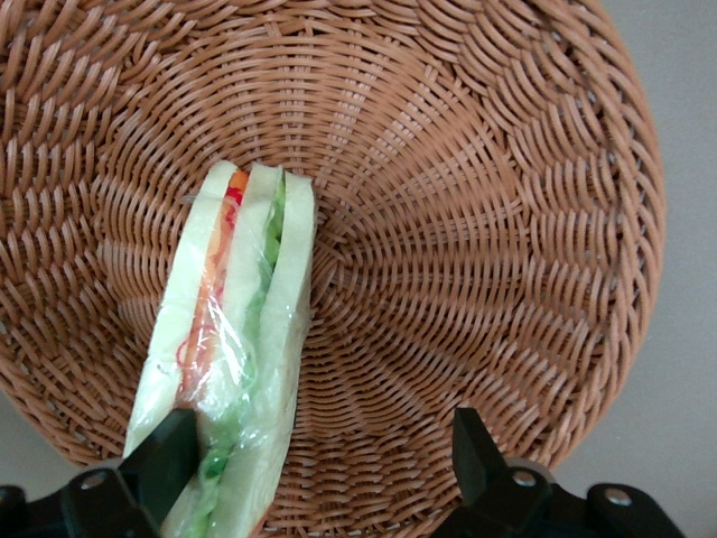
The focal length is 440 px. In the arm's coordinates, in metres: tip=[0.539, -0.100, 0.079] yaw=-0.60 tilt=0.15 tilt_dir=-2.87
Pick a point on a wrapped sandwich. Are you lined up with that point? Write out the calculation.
Wrapped sandwich: at (241, 337)
Where the gripper would land: (350, 337)
Error right in the image ~ -0.025 m
Error up in the image ~ 0.038 m
Image right, in the arm's axes = (cos(yaw), sin(yaw)) = (cos(-0.60), sin(-0.60)) = (0.825, -0.565)
Image up, in the arm's axes = (-sin(yaw), cos(yaw)) = (0.565, 0.825)
Move = error right * image right + error up * image up = -0.025 * (0.825, -0.565) + 0.038 * (0.565, 0.825) = (0.001, 0.045) m
Goal = tip + move = (0.539, -0.100) + (0.001, 0.045) = (0.540, -0.055) m
Length of the move = sqrt(0.001**2 + 0.045**2) = 0.045 m
Lined up (within 0.02 m)? 0.045 >= 0.02, so no
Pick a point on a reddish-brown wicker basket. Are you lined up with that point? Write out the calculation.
Reddish-brown wicker basket: at (471, 223)
Where the gripper would land: (350, 337)
Error right in the image ~ 0.059 m
Error up in the image ~ 0.061 m
Image right, in the arm's axes = (cos(yaw), sin(yaw)) = (cos(-0.60), sin(-0.60)) = (0.825, -0.565)
Image up, in the arm's axes = (-sin(yaw), cos(yaw)) = (0.565, 0.825)
Move = error right * image right + error up * image up = 0.059 * (0.825, -0.565) + 0.061 * (0.565, 0.825) = (0.083, 0.017) m
Goal = tip + move = (0.539, -0.100) + (0.083, 0.017) = (0.622, -0.083) m
Length of the move = sqrt(0.083**2 + 0.017**2) = 0.085 m
Lined up (within 0.02 m)? 0.085 >= 0.02, so no
